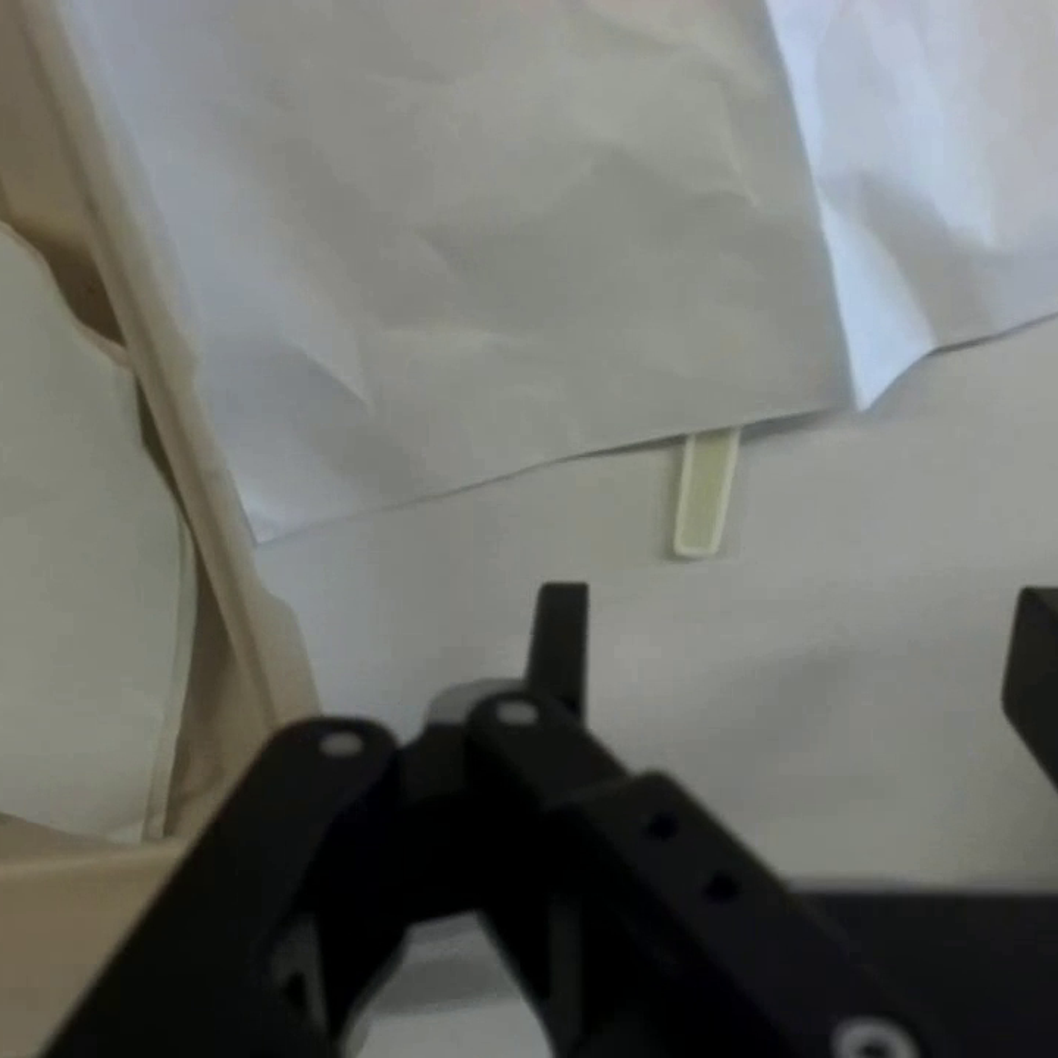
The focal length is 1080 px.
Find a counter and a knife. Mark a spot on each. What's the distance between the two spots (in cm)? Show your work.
Counter: pixel (877, 535), depth ≈ 21.1 cm
Knife: pixel (707, 501), depth ≈ 20.7 cm
Offset across the image ≈ 3.4 cm
Depth offset = 21.1 − 20.7 = 0.4 cm
Distance = √(offset across the image² + depth offset²) = √(3.4² + 0.4²) = 3.4 cm
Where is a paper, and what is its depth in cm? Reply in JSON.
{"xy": [532, 250], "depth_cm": 18.3}
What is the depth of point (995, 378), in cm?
19.8
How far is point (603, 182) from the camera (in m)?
0.175
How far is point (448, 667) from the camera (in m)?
0.224
